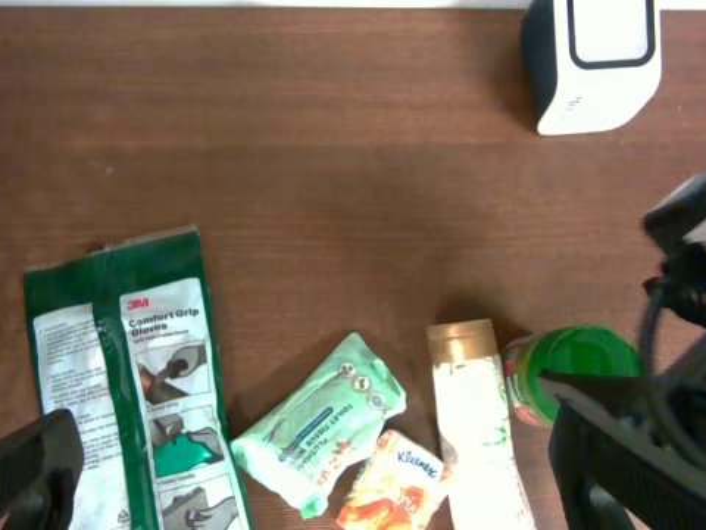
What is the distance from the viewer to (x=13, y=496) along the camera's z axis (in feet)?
0.232

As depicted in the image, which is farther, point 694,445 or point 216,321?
point 216,321

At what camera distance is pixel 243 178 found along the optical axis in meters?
0.404

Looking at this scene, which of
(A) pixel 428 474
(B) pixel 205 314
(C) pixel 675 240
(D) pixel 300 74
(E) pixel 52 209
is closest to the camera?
(C) pixel 675 240

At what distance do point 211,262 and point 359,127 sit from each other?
7.05 inches

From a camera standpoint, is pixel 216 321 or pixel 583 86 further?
pixel 583 86

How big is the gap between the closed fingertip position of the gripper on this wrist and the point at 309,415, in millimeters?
245

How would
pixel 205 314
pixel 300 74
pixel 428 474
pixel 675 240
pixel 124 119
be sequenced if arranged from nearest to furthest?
pixel 675 240 < pixel 428 474 < pixel 205 314 < pixel 124 119 < pixel 300 74

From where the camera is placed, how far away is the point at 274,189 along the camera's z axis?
0.405m

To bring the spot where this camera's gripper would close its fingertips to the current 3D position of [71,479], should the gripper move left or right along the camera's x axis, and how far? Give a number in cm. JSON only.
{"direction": "left", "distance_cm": 4.7}

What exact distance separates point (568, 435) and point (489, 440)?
25.6cm

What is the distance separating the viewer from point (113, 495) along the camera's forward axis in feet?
1.030

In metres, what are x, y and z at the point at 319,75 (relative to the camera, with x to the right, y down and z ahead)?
(-0.032, -0.175, 0.441)

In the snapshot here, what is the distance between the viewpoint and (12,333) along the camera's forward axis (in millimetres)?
346

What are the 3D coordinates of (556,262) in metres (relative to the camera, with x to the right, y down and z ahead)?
(0.172, -0.002, 0.419)

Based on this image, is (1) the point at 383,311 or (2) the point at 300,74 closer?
(1) the point at 383,311

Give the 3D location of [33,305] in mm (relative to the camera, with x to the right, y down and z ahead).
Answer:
(-247, 31, 349)

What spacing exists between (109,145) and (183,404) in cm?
23.3

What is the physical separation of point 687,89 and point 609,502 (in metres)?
0.535

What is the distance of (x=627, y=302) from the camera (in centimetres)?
41.7

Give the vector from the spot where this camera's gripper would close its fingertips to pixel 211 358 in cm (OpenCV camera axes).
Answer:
(-9.6, 3.4, 24.7)

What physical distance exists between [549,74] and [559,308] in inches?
7.71

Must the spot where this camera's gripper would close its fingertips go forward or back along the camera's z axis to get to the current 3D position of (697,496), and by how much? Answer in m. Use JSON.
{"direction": "back", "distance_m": 0.027}

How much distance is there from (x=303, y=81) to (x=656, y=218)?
1.083ft

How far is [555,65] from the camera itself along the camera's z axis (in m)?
0.396

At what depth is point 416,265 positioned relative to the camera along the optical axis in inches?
15.85

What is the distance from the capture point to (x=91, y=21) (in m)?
0.428
